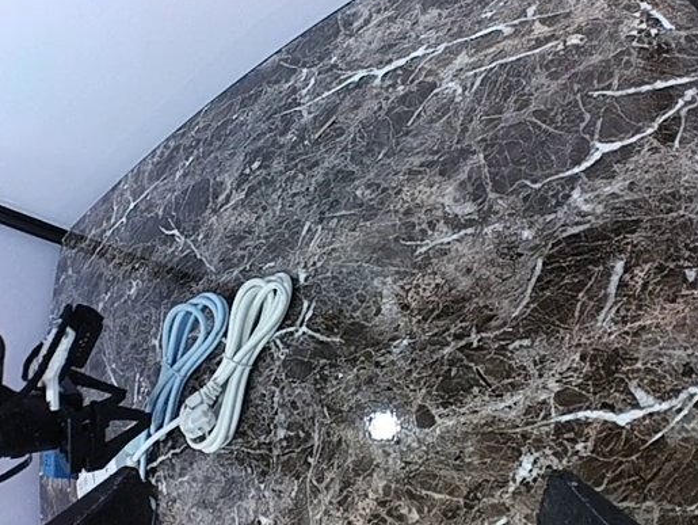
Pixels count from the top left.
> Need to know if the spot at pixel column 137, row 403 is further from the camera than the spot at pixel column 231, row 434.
Yes.
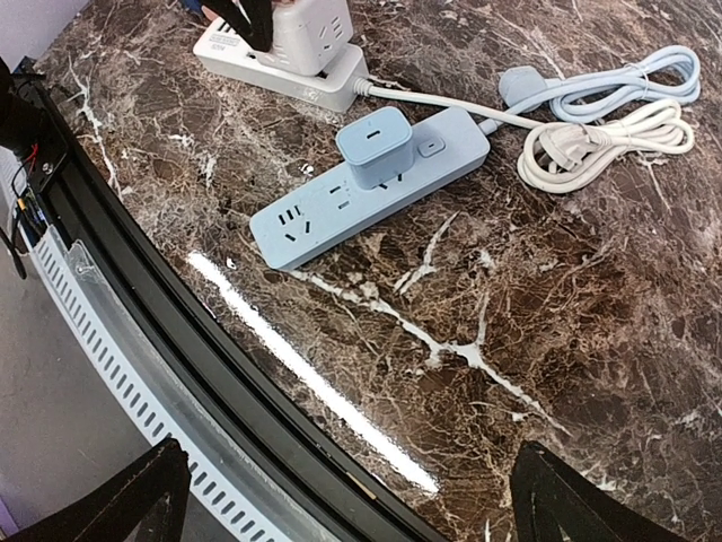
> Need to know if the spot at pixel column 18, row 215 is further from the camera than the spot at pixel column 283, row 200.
Yes.
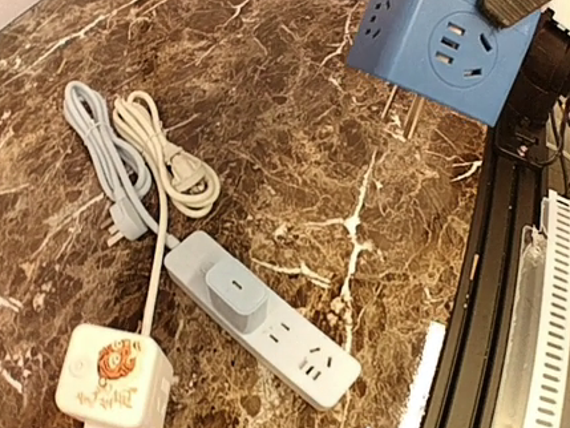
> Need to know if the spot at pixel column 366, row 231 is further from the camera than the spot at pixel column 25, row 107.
No.
